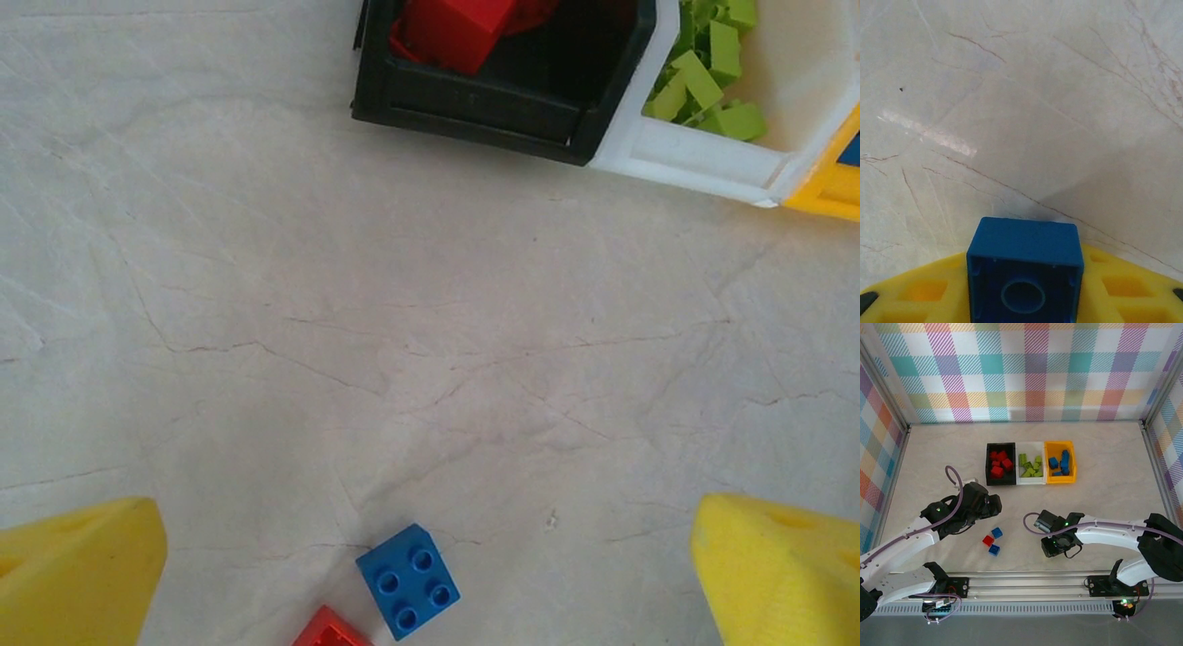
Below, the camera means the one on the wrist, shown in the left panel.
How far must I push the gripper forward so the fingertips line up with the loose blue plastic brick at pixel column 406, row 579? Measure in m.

0.078 metres

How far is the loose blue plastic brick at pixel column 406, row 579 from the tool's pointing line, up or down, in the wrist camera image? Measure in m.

down 0.114 metres

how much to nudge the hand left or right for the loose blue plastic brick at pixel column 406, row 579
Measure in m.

left 0.007 metres

